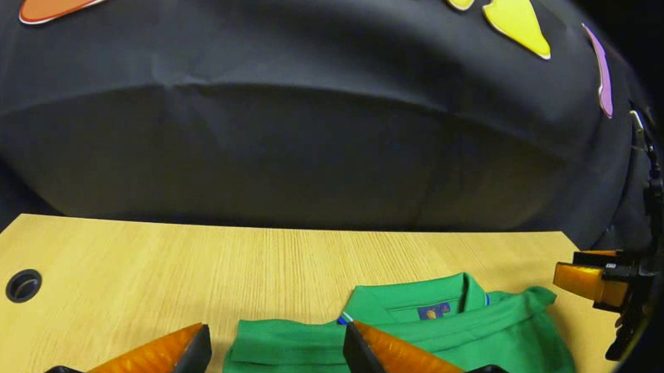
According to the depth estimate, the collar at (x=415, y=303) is 8.6 inches from the camera.
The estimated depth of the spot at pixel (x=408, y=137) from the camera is 11.2 inches.
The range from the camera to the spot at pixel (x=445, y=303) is 8.8 inches.
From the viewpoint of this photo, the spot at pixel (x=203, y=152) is 9.6 inches away.
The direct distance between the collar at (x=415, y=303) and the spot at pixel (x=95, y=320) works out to 11.0 inches.
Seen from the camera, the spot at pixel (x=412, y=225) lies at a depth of 14.1 inches.
